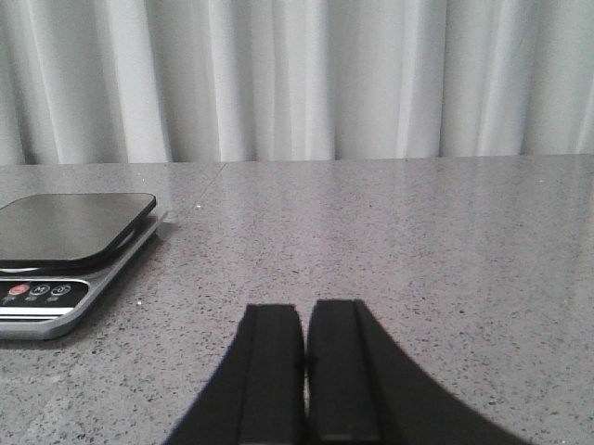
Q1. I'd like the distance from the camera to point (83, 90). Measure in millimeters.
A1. 721 mm.

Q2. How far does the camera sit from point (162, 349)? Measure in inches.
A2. 11.4 in.

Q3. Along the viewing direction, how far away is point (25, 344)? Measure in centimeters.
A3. 29.7 cm.

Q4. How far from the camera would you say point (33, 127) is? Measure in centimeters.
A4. 75.7 cm.

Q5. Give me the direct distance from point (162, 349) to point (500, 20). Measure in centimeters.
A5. 62.1 cm.

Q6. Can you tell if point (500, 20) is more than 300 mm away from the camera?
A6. Yes.

